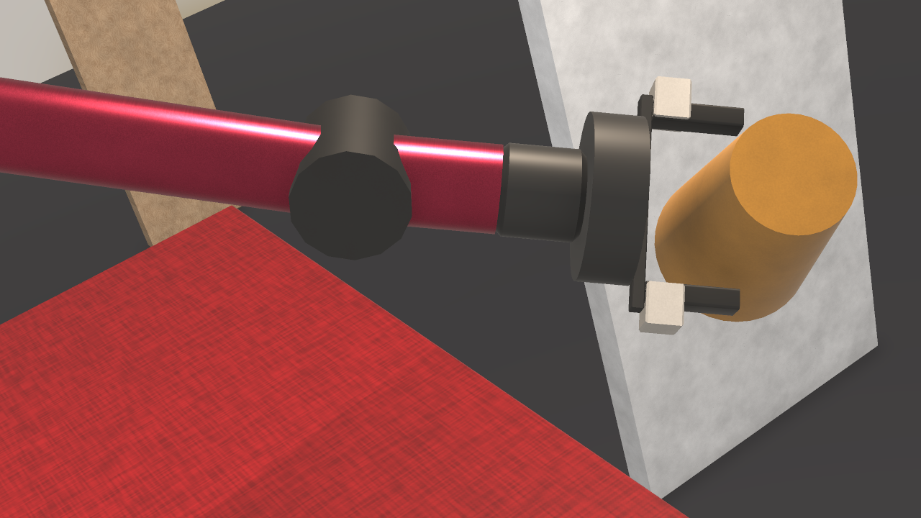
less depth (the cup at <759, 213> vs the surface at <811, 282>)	the cup at <759, 213>
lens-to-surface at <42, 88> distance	0.6 m
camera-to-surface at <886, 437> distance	2.3 m
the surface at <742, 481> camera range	2.3 m
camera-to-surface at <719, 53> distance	2.0 m
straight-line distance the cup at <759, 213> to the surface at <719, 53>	1.5 m
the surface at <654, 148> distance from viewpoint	2.0 m
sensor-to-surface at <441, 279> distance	3.1 m
